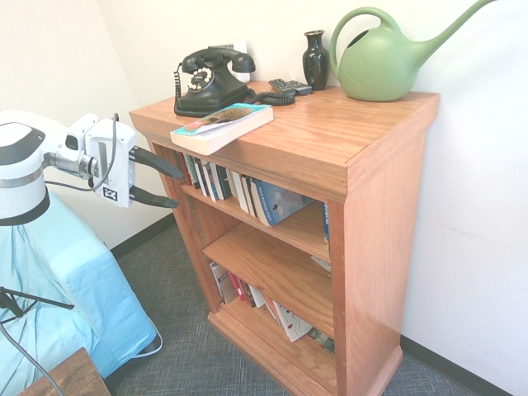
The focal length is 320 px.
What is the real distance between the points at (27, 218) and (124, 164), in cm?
20.2
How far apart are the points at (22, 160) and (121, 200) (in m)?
0.187
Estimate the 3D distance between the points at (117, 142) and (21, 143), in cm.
14.5
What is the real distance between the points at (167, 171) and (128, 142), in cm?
8.3
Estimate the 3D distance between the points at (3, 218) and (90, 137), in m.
0.213
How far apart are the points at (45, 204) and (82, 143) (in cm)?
15.3
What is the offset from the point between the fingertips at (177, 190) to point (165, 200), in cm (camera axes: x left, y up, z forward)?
3.2, -2.0, 2.5
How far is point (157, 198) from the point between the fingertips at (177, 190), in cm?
5.6
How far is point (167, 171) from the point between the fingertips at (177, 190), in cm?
5.6
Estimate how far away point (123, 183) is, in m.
0.636
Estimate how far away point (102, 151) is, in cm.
59.2
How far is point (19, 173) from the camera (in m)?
0.533
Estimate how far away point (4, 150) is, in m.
0.510
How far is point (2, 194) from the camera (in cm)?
54.3
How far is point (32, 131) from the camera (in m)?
0.552
